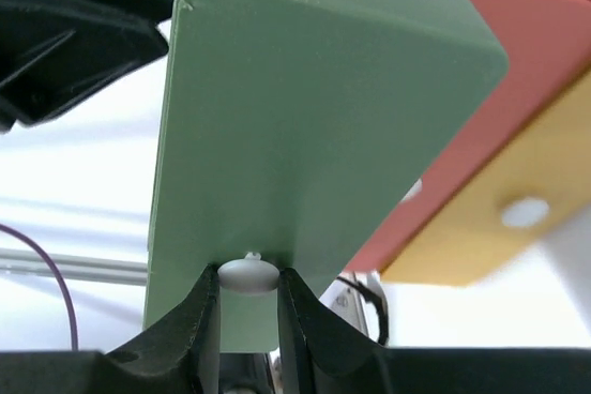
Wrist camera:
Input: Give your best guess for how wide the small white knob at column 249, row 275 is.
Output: 0.019 m.
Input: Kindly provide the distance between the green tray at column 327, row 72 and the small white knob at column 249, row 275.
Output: 0.073 m.
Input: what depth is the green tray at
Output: 0.084 m.
